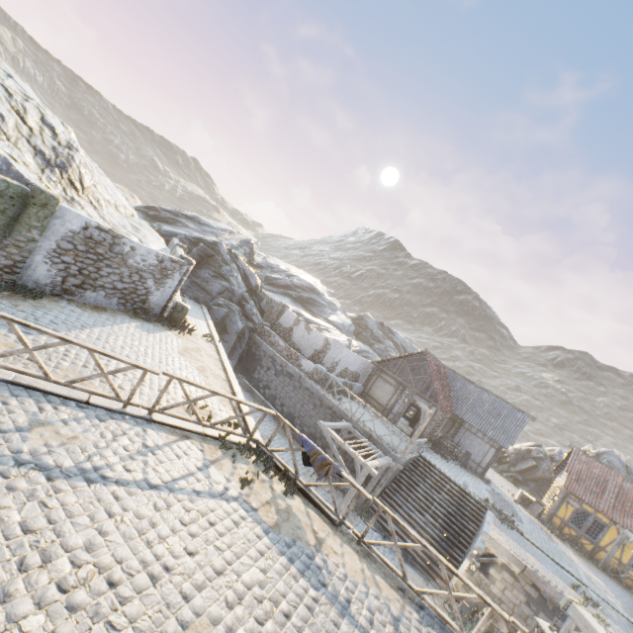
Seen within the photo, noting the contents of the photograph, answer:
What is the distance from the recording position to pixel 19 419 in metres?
5.77

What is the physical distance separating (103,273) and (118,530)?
993 cm

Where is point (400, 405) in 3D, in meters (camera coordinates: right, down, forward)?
(6.21, 6.58, 23.52)

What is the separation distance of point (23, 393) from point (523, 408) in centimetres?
9112

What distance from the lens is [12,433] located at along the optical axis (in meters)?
5.44

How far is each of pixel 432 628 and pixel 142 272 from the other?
572 inches

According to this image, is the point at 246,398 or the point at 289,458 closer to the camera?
the point at 289,458

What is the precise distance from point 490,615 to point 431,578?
380 inches

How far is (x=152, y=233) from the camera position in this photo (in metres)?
23.2

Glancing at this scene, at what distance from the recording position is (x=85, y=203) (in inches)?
637

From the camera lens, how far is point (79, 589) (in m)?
4.02

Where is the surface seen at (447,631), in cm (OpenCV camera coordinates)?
(294, 706, 709)

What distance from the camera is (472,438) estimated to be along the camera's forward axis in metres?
25.2

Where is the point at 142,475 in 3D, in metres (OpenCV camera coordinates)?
(-3.41, 3.12, 6.22)

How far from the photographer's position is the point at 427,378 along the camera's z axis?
74.8 ft

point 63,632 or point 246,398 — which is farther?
point 246,398

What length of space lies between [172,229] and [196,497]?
2582 cm

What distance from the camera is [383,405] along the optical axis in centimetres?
2414

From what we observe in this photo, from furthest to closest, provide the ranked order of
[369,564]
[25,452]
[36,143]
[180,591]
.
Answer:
[36,143] > [369,564] > [25,452] > [180,591]

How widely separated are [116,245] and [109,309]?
8.79 ft

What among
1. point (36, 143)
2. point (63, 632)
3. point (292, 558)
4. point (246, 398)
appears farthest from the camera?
point (246, 398)

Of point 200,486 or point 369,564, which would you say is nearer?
point 200,486

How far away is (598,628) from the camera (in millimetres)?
4465
